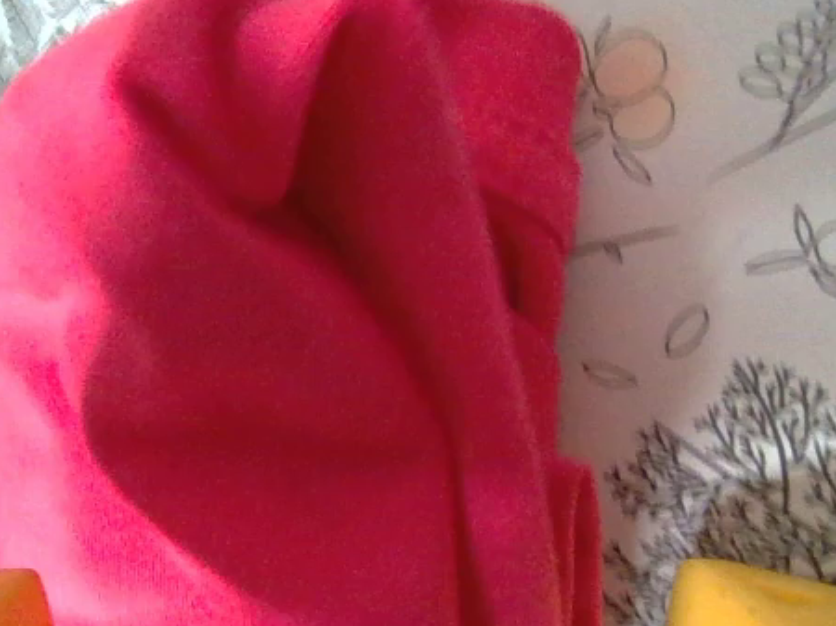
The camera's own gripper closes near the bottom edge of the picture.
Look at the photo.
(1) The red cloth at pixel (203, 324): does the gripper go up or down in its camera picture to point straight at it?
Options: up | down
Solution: up
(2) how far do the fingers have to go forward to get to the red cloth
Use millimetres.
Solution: 10 mm
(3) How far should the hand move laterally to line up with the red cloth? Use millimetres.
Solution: 19 mm left
